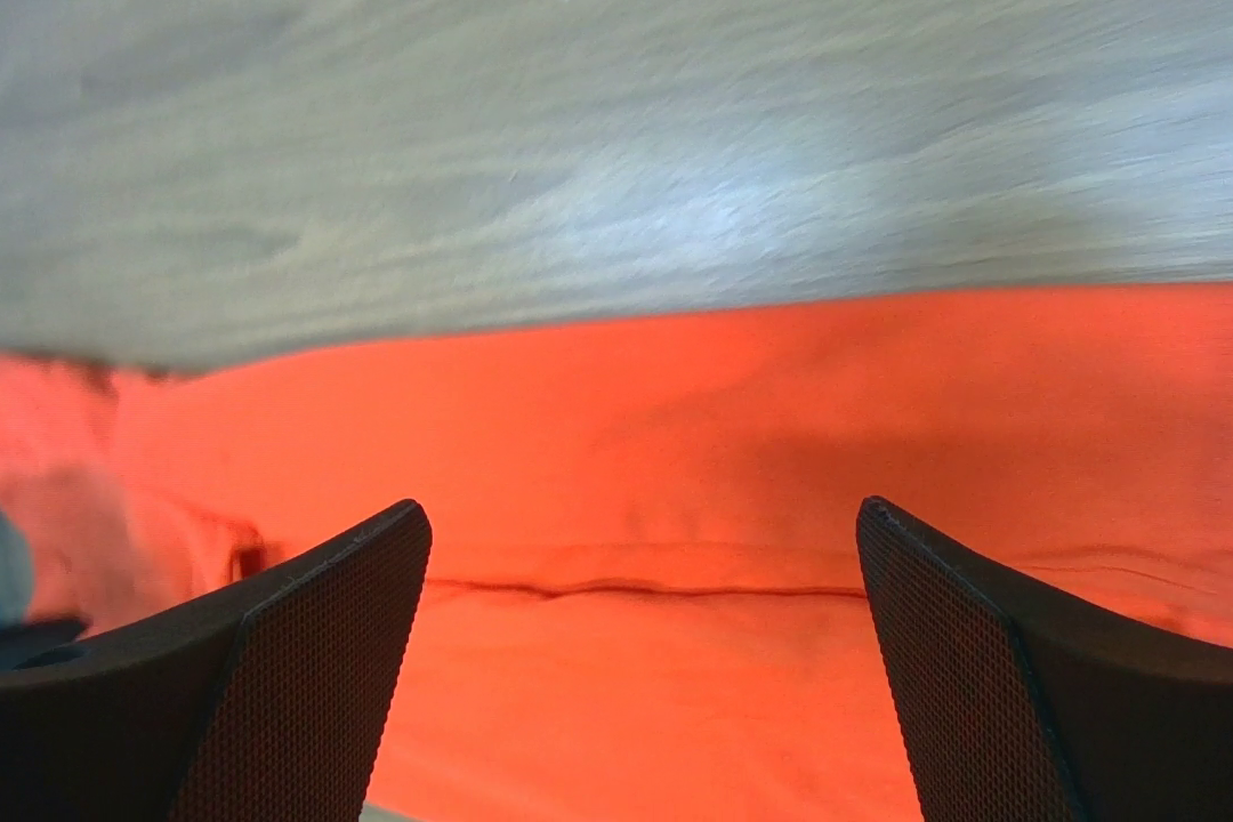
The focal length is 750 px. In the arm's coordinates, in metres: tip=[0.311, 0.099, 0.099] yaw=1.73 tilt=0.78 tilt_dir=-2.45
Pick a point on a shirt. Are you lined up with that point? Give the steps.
Shirt: at (791, 480)
Spot straight below the gripper: (781, 426)
Error right in the picture ≈ 0.003 m
Error up in the picture ≈ -0.017 m
Picture right, in the arm's axes = (cos(yaw), sin(yaw)) = (cos(1.73), sin(1.73)) = (-0.159, 0.987)
Picture up, in the arm's axes = (-sin(yaw), cos(yaw)) = (-0.987, -0.159)
Move = error right × picture right + error up × picture up = 0.003 × (-0.159, 0.987) + (-0.017) × (-0.987, -0.159) = (0.016, 0.006) m
Goal = tip + move = (0.311, 0.099) + (0.016, 0.006) = (0.327, 0.105) m
Length of the move = √(0.016² + 0.006²) = 0.017 m
Lined up (within 0.02 m)? 0.017 < 0.02, so yes
